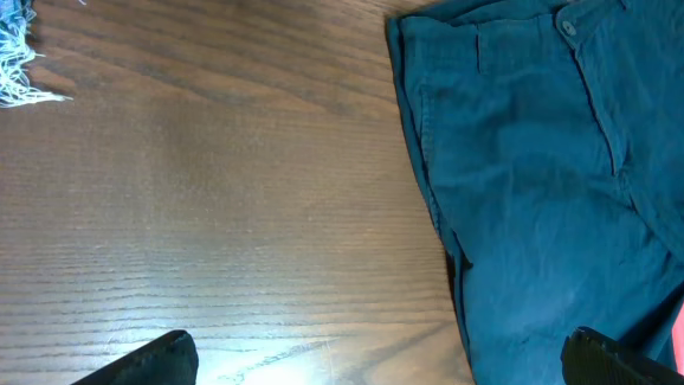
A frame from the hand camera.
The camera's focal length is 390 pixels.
lateral/vertical alignment correction for the button
Measure in cm. right 18.7 cm; up 7.3 cm
can u tell if the navy fabric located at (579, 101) is left or right of gripper right
Robot self-check: advance 20 cm in gripper direction; still short of the navy fabric? yes
Is the button beyond where the jaws end up after a 10 cm advance along their pointing direction? yes
I'm the arm. In my wrist camera, how far is the navy fabric above or below where I'm pointing, in cm? up 0.4 cm
